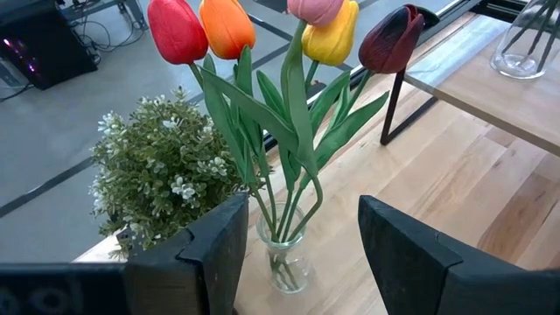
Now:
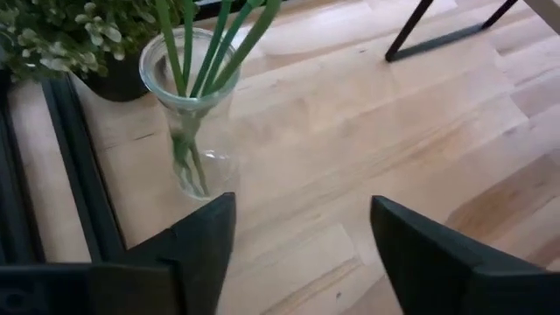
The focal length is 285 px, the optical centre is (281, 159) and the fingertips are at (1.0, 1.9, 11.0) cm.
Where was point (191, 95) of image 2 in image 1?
[282, 240]
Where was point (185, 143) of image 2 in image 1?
[279, 261]
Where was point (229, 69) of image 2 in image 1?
[303, 223]
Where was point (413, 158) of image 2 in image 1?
[429, 211]
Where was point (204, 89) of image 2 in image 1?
[288, 237]
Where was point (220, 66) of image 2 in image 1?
[293, 217]
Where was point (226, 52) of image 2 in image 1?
[295, 210]
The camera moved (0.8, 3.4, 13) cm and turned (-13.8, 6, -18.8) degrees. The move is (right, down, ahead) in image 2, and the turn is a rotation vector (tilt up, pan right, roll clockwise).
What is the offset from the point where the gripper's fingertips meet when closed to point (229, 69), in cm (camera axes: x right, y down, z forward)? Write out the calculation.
In image 1: (303, 223)
Lens distortion: small
Without the rotation = (303, 223) rotated by (13.8, -6, 18.8) degrees = (263, 153)
Disparity in y = 153 - 69 = 84 px
Pixels from centre = 153 - 159 = -6 px
Depth = (focal length * move down - pixels from centre * move ahead) / disparity = (285 * 3.4 - (-6) * 13) / 84 = (969 - (-78)) / 84 = 1047 / 84 = 12.5 cm
Right of the camera = (x - centre x) * depth / focal length = (229 - 281) * 12.5 / 285 = -2.3 cm
Down from the camera = (y - centre y) * depth / focal length = (69 - 159) * 12.5 / 285 = -3.9 cm
Offset = (right, down, depth) - fingertips = (-2.3, -3.9, 12.5) - (1.0, 1.9, 11.0) = (-3.3, -5.8, 1.5) cm
Is that point where the fingertips would close? no
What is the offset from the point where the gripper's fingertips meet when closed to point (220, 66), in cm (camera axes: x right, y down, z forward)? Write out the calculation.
In image 1: (293, 217)
Lens distortion: small
Without the rotation = (293, 217) rotated by (13.8, -6, 18.8) degrees = (256, 145)
Disparity in y = 145 - 66 = 79 px
Pixels from centre = 145 - 159 = -14 px
Depth = (focal length * move down - pixels from centre * move ahead) / disparity = (285 * 3.4 - (-14) * 13) / 79 = (969 - (-182)) / 79 = 1151 / 79 = 14.6 cm
Right of the camera = (x - centre x) * depth / focal length = (220 - 281) * 14.6 / 285 = -3.1 cm
Down from the camera = (y - centre y) * depth / focal length = (66 - 159) * 14.6 / 285 = -4.8 cm
Offset = (right, down, depth) - fingertips = (-3.1, -4.8, 14.6) - (1.0, 1.9, 11.0) = (-4.1, -6.7, 3.6) cm
Is that point where the fingertips would close? no
